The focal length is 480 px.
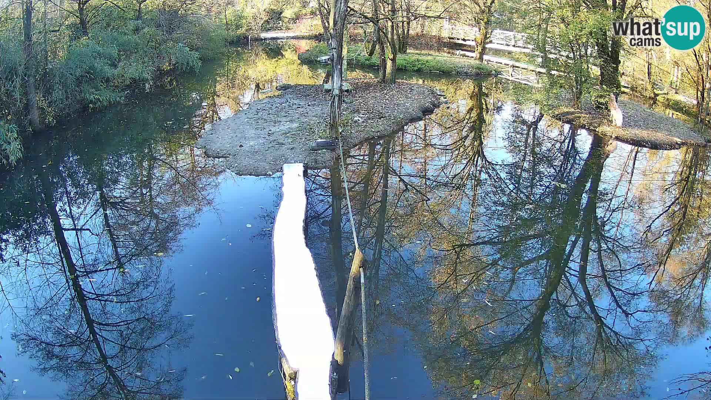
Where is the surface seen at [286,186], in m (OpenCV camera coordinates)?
(-1.14, -0.23, 8.05)

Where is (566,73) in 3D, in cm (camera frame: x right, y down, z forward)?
(586, -353, 1348)

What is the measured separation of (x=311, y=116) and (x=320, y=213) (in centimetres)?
561

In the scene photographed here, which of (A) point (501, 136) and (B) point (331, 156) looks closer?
(B) point (331, 156)

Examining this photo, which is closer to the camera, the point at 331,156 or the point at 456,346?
the point at 456,346

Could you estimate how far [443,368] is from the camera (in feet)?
16.3

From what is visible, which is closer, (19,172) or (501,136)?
(19,172)

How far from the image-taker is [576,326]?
224 inches

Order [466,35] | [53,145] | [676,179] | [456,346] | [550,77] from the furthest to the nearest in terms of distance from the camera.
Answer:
[466,35], [550,77], [53,145], [676,179], [456,346]

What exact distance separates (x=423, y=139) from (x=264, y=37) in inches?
1090

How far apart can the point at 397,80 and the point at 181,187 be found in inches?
475

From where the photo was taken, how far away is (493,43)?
27625mm

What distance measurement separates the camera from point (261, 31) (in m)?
37.1

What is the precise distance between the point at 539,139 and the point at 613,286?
6.98 m

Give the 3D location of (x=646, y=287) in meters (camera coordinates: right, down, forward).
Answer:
(3.86, 1.17, 6.43)

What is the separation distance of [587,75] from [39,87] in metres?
14.1

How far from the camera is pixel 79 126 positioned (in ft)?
43.5

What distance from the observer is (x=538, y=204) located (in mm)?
8758

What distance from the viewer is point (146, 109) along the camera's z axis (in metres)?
15.5

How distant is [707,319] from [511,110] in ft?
35.8

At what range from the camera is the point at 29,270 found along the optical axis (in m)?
6.61

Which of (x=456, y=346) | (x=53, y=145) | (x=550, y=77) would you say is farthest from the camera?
(x=550, y=77)

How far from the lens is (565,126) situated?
1388 cm
